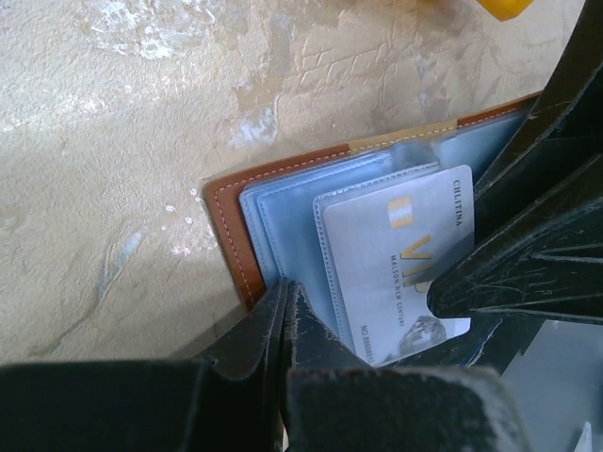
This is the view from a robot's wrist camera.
Determine whether the pale VIP card at (397, 235) is positioned to the right of the gripper in the frame. Yep
Please report the distance between the lens and the pale VIP card at (397, 235). No need to be exact. Tell me briefly. The depth is 136 millimeters.
